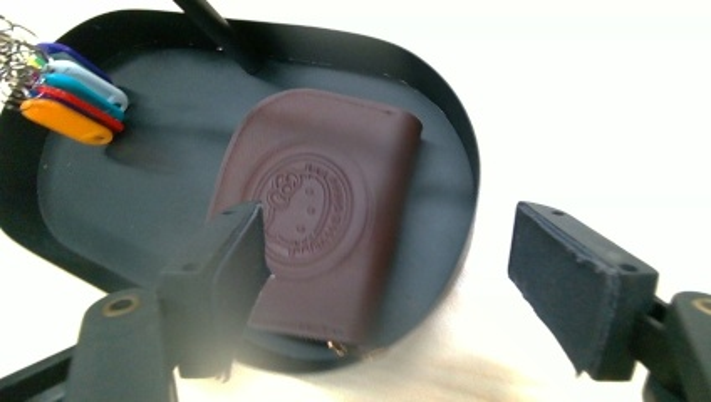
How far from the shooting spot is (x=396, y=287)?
6.36 inches

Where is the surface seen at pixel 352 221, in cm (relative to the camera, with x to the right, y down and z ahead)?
(-0.1, 1.0, 16.4)

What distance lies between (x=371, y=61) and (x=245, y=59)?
74mm

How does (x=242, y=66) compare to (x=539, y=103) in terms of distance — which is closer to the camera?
(x=539, y=103)

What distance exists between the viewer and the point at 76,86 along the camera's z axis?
20.3cm

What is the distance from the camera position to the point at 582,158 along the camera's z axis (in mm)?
156

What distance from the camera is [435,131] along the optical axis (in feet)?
0.573

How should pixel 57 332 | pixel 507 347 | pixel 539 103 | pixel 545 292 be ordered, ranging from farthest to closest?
pixel 57 332 → pixel 539 103 → pixel 507 347 → pixel 545 292

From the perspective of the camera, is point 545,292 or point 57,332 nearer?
point 545,292

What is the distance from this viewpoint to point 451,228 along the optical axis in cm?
16.2

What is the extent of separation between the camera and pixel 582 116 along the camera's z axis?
0.161m

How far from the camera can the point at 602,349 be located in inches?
2.75

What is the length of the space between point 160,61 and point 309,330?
206 millimetres

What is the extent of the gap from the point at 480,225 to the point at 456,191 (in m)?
0.018

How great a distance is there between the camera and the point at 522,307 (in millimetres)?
146

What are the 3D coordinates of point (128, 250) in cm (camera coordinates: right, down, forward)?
(-13.1, 2.9, 20.9)

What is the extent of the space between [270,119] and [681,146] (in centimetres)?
18.0
